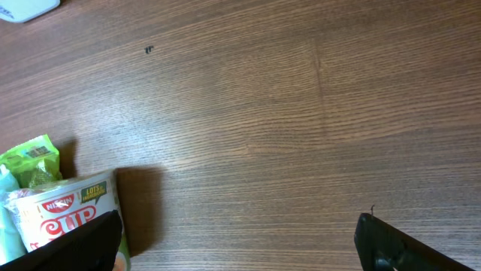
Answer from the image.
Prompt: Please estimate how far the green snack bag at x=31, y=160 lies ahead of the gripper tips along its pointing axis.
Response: 17.0 cm.

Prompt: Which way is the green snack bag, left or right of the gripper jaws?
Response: Left.

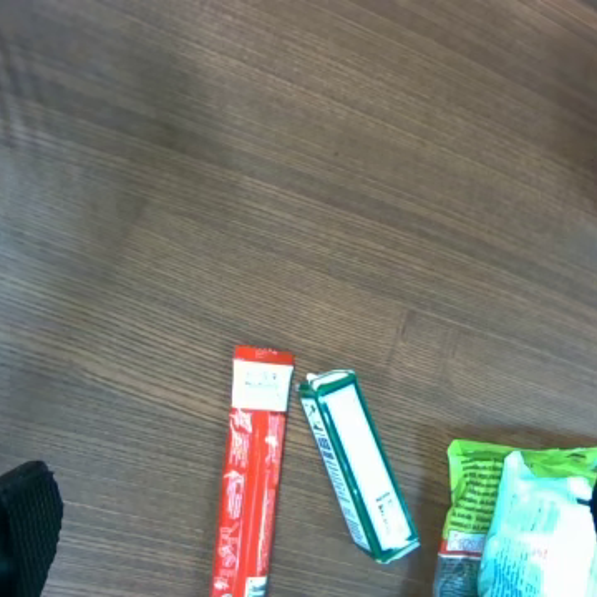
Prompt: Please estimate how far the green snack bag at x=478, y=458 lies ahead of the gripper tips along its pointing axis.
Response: 16.6 cm.

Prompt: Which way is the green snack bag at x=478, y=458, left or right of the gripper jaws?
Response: Right.

